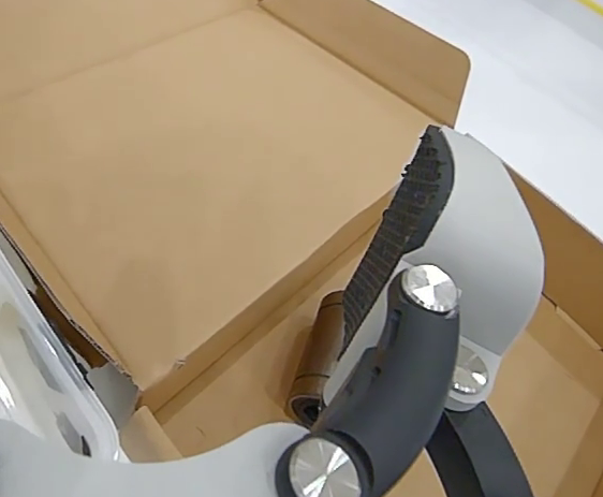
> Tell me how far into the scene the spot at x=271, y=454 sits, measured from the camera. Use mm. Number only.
72
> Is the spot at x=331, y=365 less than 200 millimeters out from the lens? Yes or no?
no
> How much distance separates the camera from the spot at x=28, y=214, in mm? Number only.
271
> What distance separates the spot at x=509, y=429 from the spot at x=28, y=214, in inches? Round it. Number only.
13
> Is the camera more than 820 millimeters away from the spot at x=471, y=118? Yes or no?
yes
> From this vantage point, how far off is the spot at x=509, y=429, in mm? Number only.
395
